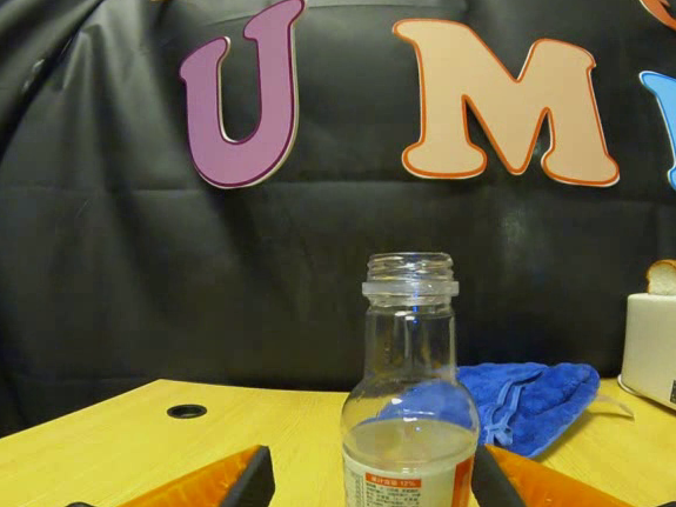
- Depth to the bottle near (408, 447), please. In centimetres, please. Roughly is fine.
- about 12cm
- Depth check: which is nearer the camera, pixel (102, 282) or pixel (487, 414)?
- pixel (487, 414)
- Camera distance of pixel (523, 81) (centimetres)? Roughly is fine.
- about 47cm
